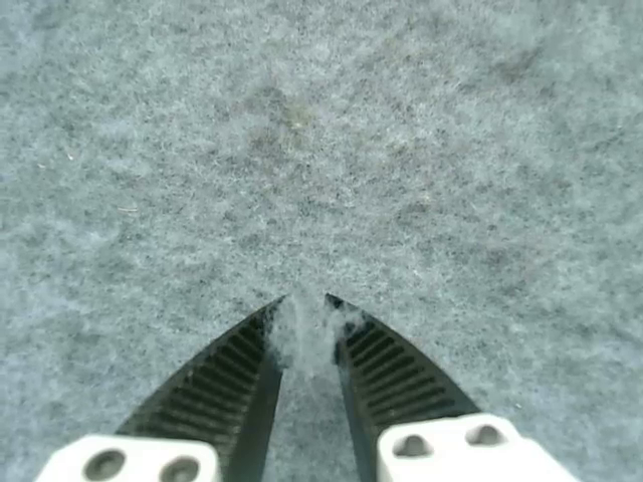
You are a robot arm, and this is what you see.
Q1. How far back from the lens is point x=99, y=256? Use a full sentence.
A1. From where the picture was taken, point x=99, y=256 is about 0.142 m away.

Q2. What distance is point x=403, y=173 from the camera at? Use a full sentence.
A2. Point x=403, y=173 has a depth from the camera of 0.140 m.

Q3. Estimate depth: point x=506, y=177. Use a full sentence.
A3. Looking through the camera, point x=506, y=177 is about 0.138 m away.

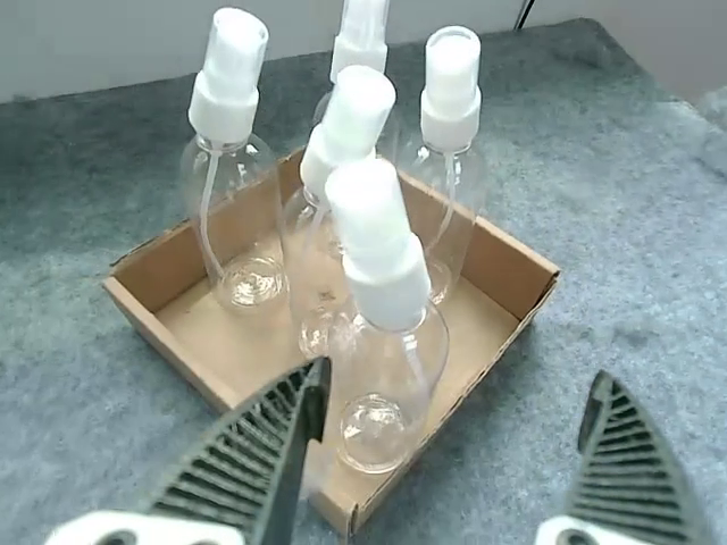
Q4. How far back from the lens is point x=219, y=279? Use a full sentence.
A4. From where the picture was taken, point x=219, y=279 is about 0.258 m away.

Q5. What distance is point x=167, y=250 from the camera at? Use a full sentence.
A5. Point x=167, y=250 has a depth from the camera of 0.254 m.

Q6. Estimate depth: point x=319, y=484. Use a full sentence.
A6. Looking through the camera, point x=319, y=484 is about 0.184 m away.

